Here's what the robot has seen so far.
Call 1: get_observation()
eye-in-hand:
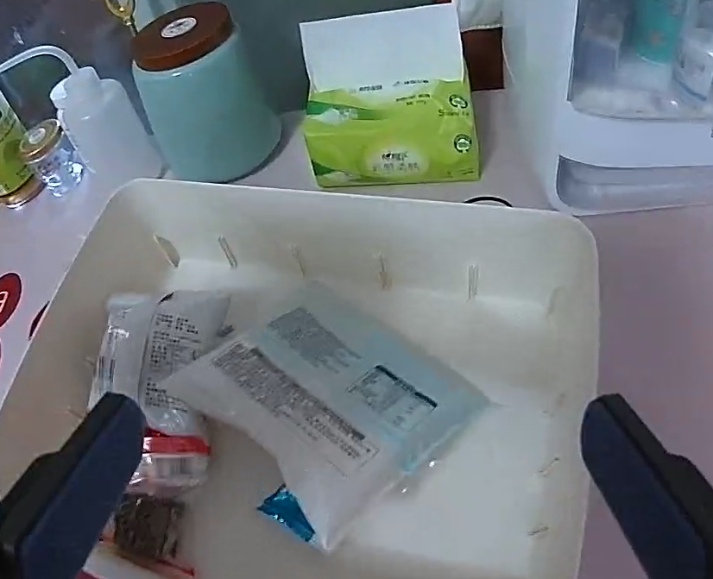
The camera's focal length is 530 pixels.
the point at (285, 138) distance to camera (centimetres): 46.6
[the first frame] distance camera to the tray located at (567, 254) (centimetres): 28.1
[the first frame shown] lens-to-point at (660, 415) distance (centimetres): 28.4
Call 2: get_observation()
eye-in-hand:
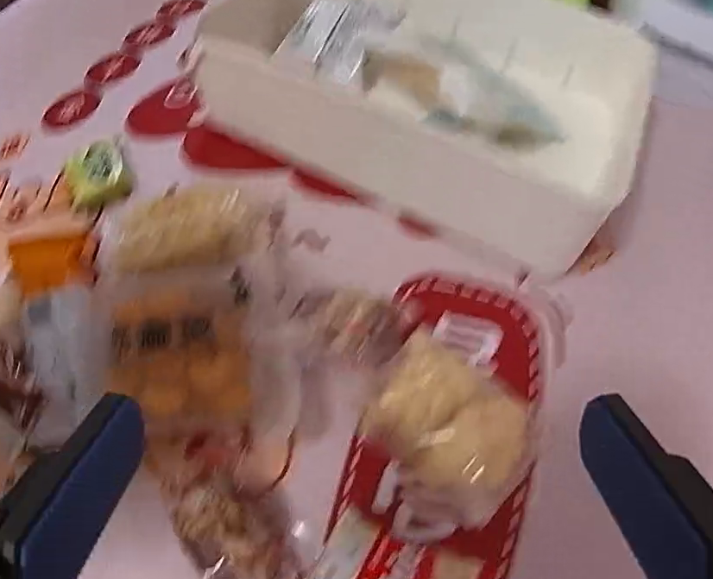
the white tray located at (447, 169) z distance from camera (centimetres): 28.9
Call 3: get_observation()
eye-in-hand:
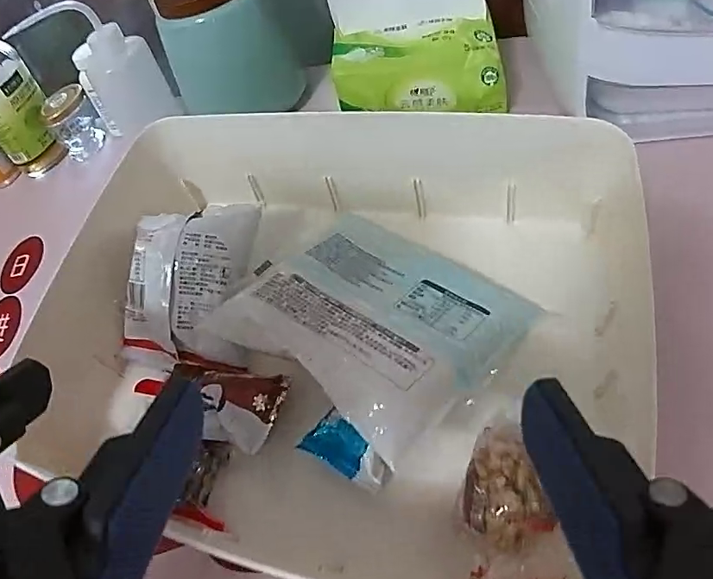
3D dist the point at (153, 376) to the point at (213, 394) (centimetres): 6.3
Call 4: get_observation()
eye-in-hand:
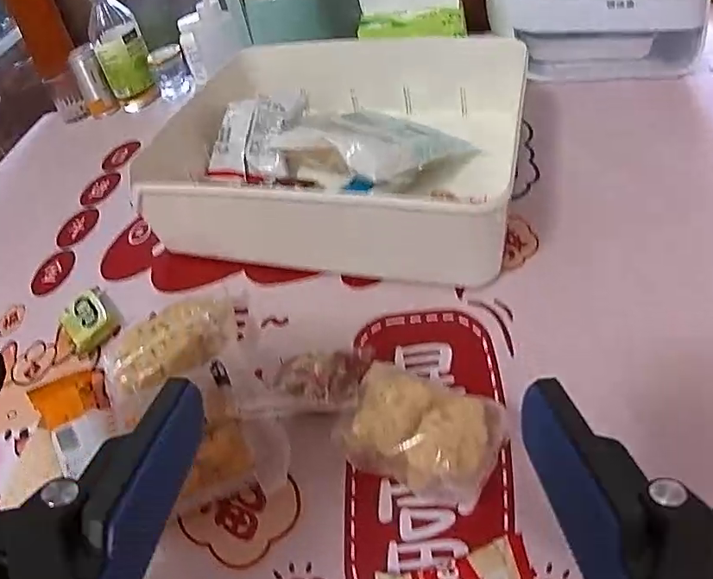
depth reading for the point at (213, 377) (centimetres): 30.6
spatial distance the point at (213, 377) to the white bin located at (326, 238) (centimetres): 12.5
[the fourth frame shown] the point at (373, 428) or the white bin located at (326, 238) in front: point at (373, 428)
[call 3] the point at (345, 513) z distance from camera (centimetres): 25.8
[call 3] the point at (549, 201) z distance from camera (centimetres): 30.9
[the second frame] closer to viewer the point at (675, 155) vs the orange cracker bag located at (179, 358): orange cracker bag located at (179, 358)
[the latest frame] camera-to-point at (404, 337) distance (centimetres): 35.5
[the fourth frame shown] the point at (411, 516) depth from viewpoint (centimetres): 27.3
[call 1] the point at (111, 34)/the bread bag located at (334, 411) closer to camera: bread bag located at (334, 411)
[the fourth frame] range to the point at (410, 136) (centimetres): 43.4
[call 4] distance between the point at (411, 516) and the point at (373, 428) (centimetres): 5.5
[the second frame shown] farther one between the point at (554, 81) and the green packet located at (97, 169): point at (554, 81)
